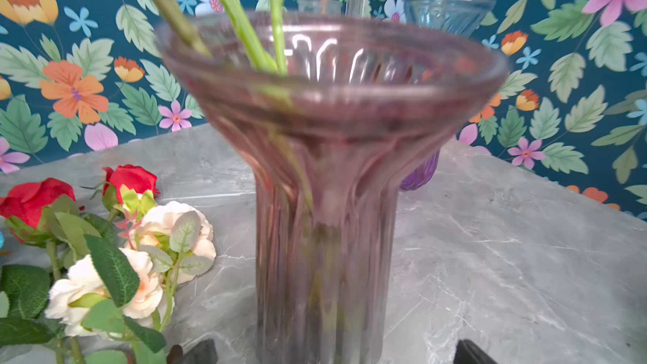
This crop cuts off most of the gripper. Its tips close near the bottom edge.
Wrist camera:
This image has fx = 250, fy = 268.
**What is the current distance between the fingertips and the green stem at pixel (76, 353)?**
~22.4 centimeters

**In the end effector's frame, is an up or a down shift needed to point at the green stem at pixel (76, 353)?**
down

